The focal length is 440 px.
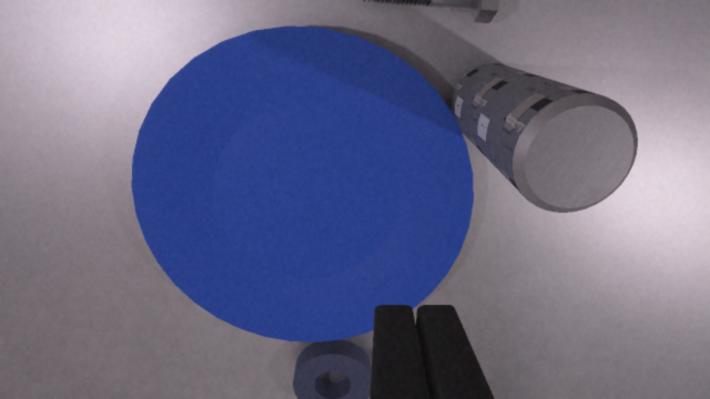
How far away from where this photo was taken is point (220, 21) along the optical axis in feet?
0.94

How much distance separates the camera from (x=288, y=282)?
1.171 ft

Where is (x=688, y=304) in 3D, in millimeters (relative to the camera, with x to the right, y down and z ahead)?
(286, 90, 376)

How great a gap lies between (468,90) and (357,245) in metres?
0.14

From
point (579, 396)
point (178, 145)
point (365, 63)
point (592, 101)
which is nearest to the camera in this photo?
point (592, 101)

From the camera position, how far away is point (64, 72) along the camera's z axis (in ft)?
0.98

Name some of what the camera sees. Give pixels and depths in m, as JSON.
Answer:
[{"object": "can", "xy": [546, 135], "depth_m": 0.180}, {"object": "plate", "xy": [302, 183], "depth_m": 0.326}]

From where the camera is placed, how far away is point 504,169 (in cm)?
20.4

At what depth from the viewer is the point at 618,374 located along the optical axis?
1.329 feet

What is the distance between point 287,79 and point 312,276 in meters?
0.16

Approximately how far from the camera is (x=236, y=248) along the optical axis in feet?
1.14

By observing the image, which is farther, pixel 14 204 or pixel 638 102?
pixel 14 204

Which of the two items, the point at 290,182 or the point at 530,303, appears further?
the point at 530,303

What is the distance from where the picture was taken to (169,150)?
304 millimetres

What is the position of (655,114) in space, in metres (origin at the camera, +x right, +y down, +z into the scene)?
(0.214, -0.060, 0.313)

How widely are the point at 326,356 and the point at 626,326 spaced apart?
263mm

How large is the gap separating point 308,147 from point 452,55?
0.12 meters

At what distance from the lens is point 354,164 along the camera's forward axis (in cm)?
32.1
